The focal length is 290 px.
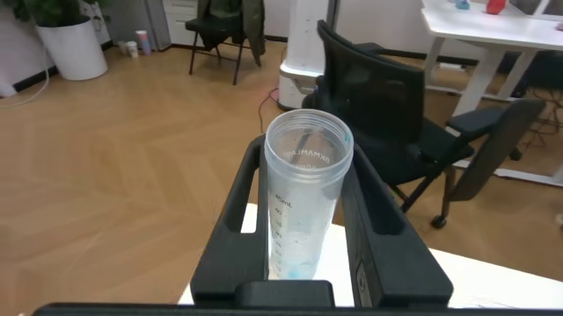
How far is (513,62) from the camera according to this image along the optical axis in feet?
7.864

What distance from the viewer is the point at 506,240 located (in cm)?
121.6

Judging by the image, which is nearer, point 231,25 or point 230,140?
point 230,140

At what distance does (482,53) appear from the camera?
8.573ft

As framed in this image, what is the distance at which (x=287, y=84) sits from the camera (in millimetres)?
1855

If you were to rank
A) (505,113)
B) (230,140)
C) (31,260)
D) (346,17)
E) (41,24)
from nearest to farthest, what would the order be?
(505,113), (31,260), (230,140), (41,24), (346,17)

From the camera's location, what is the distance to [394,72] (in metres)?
0.661

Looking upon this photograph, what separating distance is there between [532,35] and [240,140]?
1415 mm

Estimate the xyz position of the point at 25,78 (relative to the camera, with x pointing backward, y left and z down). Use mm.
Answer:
(-2114, 1888, -592)

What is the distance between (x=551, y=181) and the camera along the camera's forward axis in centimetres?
145.6

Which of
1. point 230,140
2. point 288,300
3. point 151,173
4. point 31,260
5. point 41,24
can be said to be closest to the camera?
point 288,300

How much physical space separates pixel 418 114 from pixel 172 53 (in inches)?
100.03

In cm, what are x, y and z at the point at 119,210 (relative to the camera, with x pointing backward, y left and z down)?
(-129.5, 72.0, 24.4)

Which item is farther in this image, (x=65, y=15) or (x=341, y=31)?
(x=341, y=31)

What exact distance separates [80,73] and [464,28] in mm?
2553

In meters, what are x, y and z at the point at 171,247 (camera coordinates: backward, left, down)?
(-1.156, 0.430, 0.372)

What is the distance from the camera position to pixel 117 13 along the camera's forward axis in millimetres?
2532

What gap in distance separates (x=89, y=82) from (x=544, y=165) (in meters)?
3.122

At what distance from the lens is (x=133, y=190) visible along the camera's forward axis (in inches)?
54.59

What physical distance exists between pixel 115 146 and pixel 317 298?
1829mm

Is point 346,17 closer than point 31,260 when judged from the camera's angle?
No

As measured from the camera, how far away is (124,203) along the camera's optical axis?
1327 mm

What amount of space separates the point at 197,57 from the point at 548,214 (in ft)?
8.824
